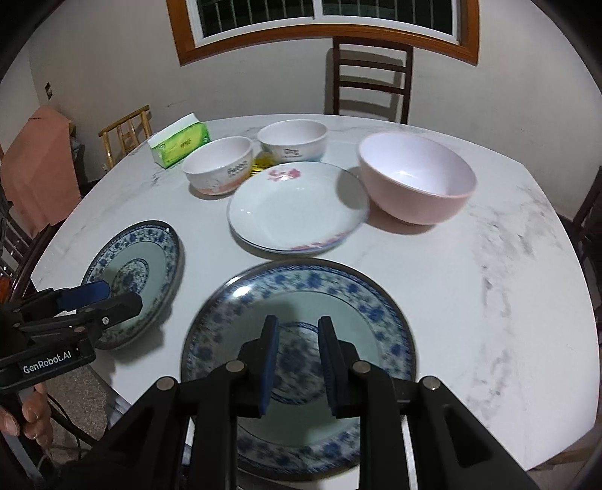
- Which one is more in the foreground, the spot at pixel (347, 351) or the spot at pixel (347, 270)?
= spot at pixel (347, 351)
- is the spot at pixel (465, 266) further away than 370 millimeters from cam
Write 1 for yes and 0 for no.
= 0
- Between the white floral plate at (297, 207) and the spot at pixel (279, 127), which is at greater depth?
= spot at pixel (279, 127)
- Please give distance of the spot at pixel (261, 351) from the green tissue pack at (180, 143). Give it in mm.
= 517
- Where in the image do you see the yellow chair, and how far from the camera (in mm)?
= (126, 130), 1043 millimeters
